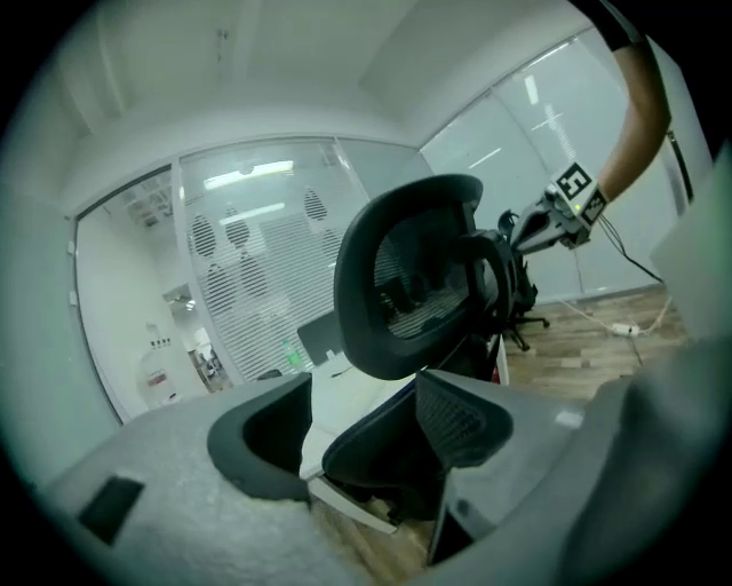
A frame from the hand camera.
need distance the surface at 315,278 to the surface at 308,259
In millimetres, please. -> 134 mm
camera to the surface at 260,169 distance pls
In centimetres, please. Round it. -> 95 cm
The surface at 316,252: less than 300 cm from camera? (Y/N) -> Y
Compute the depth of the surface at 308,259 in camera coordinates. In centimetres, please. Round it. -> 107 cm
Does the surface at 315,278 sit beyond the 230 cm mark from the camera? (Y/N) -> N
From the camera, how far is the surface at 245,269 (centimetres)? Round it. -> 87 cm
